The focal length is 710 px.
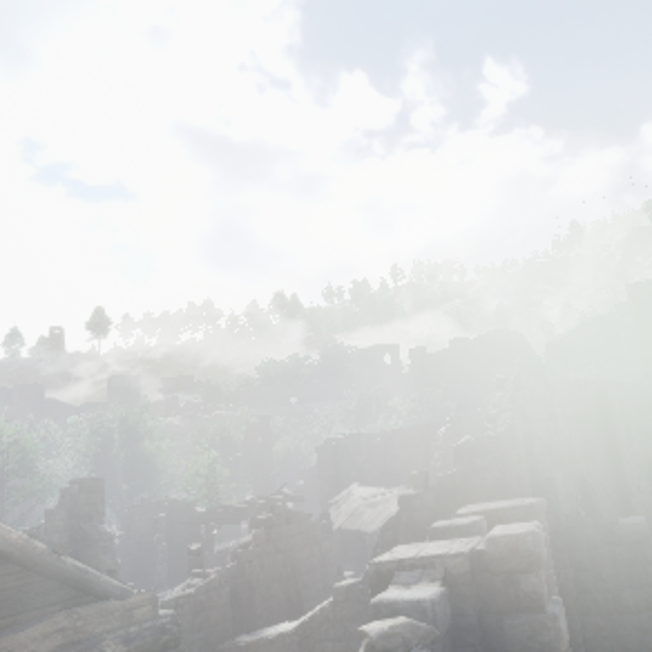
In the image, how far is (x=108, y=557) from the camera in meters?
24.8

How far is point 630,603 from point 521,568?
950 centimetres

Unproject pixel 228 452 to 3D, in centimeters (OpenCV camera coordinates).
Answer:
(-928, 1288, 8012)

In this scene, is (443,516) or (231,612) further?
(231,612)

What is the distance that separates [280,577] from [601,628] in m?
11.0

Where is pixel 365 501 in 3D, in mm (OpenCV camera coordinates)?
(2326, 8613, 37160)

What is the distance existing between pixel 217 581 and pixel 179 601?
1.07 metres

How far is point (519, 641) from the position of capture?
343 inches

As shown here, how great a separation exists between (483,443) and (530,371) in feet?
116

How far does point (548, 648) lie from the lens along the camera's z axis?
856 centimetres

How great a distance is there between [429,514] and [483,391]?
46.4 metres

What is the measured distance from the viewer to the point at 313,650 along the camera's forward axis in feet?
62.7

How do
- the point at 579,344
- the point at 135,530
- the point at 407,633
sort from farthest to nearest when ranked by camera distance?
the point at 579,344 → the point at 135,530 → the point at 407,633

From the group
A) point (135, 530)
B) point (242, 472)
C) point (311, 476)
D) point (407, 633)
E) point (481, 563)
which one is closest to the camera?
point (407, 633)

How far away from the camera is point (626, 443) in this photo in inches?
951

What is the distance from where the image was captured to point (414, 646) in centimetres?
771

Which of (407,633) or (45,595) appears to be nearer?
(407,633)

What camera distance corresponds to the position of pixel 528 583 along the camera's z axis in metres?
8.82

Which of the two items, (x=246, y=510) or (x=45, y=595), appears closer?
(x=45, y=595)

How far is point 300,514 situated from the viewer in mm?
25731

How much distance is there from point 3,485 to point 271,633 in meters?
33.6

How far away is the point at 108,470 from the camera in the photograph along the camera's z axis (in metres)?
66.6

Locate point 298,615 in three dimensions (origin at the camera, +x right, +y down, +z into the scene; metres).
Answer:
(-0.59, 9.18, 24.82)
